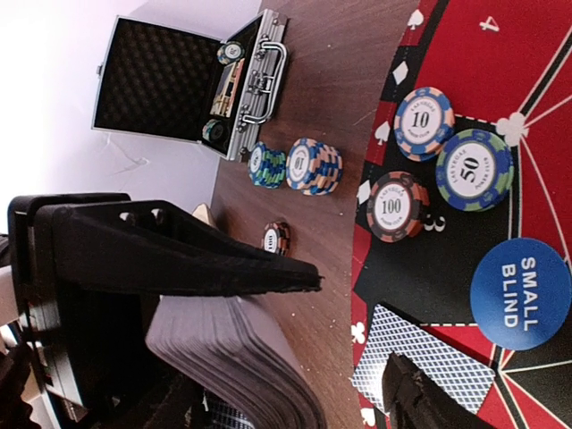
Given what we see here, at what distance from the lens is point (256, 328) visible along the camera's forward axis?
0.194 feet

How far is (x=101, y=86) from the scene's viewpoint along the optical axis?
1.361 ft

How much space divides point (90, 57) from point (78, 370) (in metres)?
0.55

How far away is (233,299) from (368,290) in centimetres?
12.8

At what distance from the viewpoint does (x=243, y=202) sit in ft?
1.30

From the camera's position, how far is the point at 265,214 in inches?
13.08

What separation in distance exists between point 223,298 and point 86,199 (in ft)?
0.22

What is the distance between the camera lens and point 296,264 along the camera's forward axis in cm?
9.6

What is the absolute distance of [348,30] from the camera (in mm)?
231

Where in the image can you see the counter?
(331, 71)

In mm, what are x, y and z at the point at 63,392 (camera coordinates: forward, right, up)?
(71, -78, -62)

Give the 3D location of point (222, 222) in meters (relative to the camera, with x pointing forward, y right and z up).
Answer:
(0.465, -0.105, -0.016)

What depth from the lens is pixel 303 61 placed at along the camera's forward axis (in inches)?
11.68

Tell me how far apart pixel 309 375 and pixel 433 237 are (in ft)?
0.53

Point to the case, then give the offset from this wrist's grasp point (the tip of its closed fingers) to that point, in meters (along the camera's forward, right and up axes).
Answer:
(170,80), offset (0.390, -0.217, 0.290)

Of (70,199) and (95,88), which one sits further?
(95,88)

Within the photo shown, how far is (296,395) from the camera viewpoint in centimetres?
5.5

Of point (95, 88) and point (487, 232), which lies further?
point (95, 88)

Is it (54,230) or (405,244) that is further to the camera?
(405,244)

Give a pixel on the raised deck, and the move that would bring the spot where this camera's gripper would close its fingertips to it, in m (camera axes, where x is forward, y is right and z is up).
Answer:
[237,357], offset (-0.040, -0.012, 0.027)
